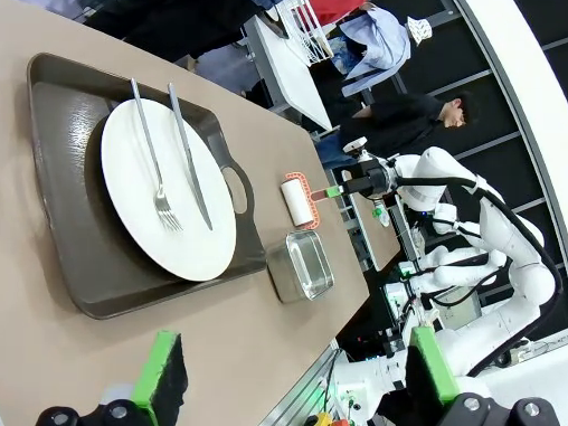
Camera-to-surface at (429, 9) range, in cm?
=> 458.8 cm
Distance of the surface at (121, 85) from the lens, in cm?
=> 48.0 cm
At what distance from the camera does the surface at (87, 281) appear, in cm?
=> 35.7 cm
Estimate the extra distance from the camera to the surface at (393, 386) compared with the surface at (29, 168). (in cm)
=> 73.9 cm
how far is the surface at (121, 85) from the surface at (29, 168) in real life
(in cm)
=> 19.1 cm
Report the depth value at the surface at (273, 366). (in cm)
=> 60.5 cm
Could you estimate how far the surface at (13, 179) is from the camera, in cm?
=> 31.5 cm
